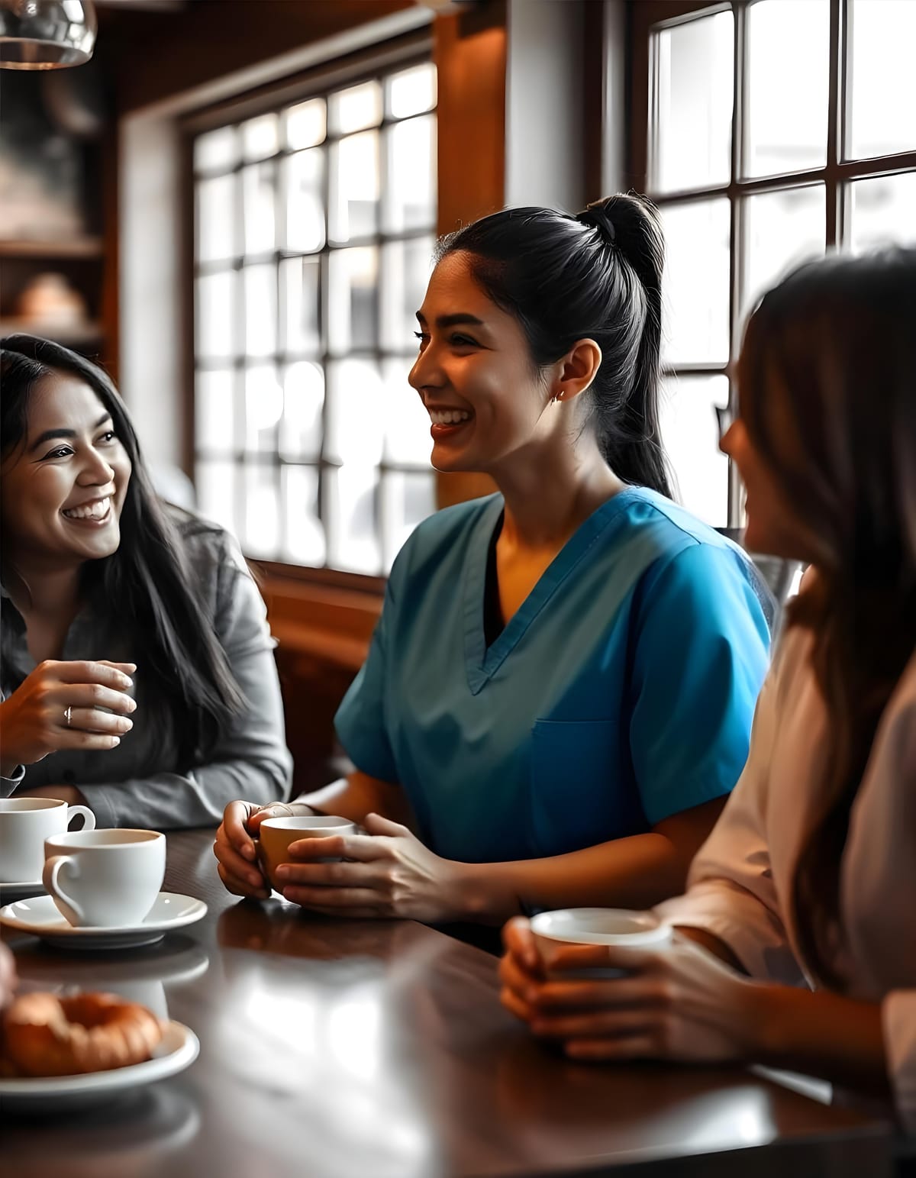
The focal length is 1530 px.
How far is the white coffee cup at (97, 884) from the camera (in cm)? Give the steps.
Endpoints: (42, 878), (163, 878)
Actual size ≈ 9.5 cm
Size in pixels = 163 - 42 = 121 px
Distance from the camera = focal length · actual size / size in pixels = 1530 · 9.5 / 121 = 120.1 cm
